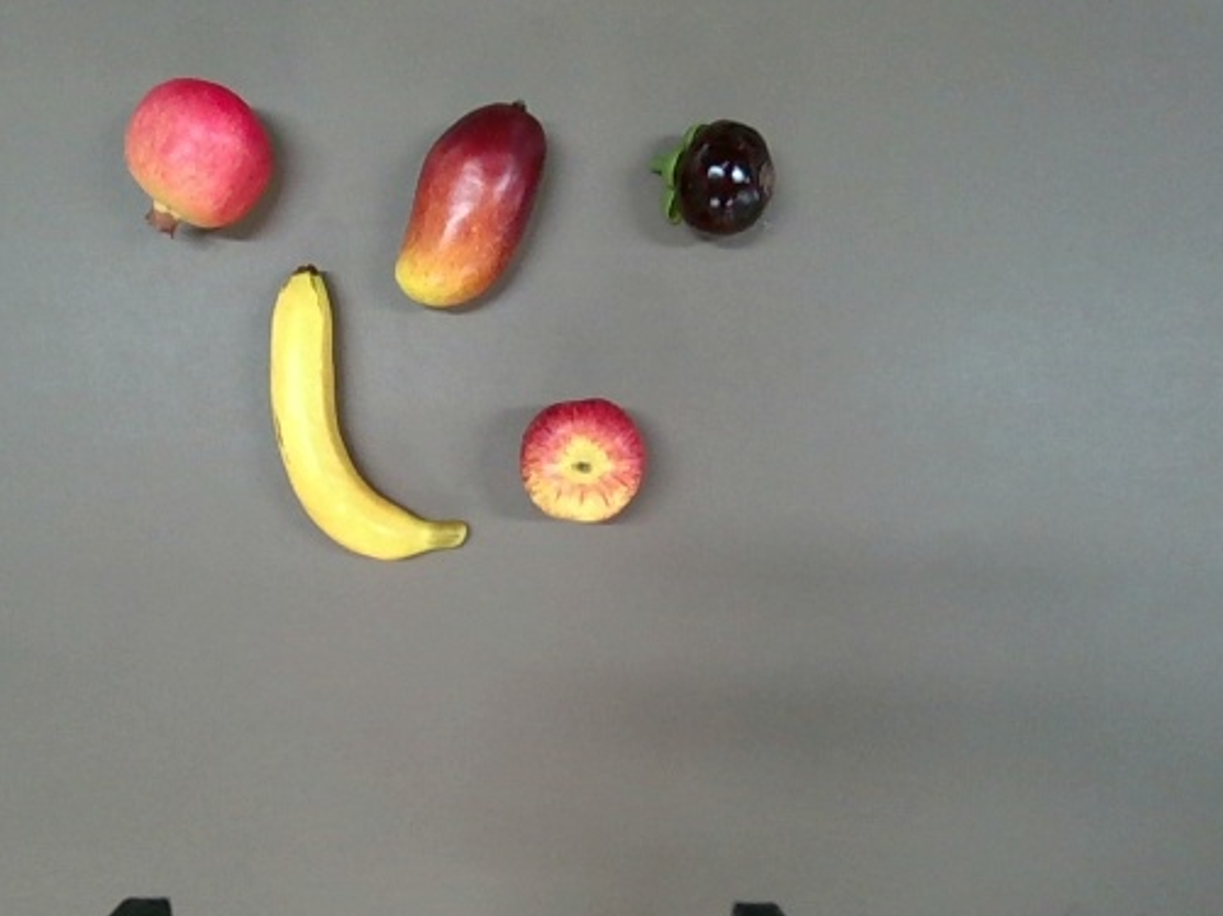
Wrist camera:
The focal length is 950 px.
In standard pixel coordinates, does the apple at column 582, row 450 have a smaller x-coordinate than the banana?
[A] no
[B] yes
[A] no

If this image were projected onto a thin screen and watched from in front of the screen, would the banana appear to the left or right of the dark fruit at column 716, row 174?
[A] left
[B] right
[A] left

With y measured upward from the image's bottom edge, which of the dark fruit at column 716, row 174 or the banana comes first when sorting by y ascending?
[A] the dark fruit
[B] the banana
[B] the banana

